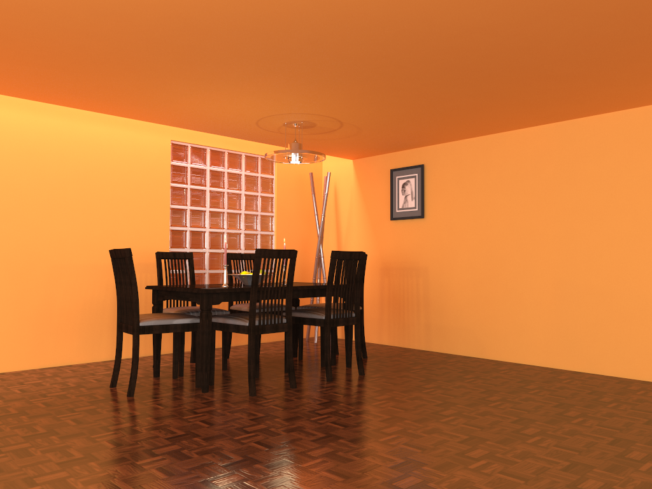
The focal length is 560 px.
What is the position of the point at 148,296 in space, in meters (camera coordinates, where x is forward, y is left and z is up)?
(4.40, 1.38, -0.40)

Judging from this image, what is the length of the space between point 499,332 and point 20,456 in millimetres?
3241

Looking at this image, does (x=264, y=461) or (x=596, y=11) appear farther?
(x=596, y=11)

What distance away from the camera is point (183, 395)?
3.08 m

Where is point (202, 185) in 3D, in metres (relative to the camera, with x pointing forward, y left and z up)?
(4.76, 1.04, 0.50)

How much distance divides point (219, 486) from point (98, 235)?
2812mm

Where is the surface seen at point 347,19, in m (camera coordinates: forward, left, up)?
(2.30, -0.09, 0.92)

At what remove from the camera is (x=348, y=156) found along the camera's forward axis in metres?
5.21

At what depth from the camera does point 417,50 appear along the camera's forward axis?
2.64m

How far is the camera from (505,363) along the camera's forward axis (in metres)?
4.09

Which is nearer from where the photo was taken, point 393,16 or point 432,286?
point 393,16

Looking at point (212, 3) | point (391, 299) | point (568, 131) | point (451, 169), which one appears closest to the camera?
point (212, 3)

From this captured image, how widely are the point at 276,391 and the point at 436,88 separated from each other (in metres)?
1.94

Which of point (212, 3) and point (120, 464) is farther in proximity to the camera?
point (212, 3)

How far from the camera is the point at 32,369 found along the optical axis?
12.5 ft

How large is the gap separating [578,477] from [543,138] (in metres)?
2.71

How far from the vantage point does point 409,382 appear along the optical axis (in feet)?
11.3

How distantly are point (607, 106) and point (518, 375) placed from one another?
5.90ft

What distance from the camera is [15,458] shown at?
207 cm

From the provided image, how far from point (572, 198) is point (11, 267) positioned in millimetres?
3799

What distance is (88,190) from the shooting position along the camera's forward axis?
4099 mm

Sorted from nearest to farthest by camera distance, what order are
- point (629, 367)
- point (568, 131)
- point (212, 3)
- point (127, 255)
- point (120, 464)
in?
1. point (120, 464)
2. point (212, 3)
3. point (127, 255)
4. point (629, 367)
5. point (568, 131)

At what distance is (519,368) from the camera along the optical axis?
3.89 m
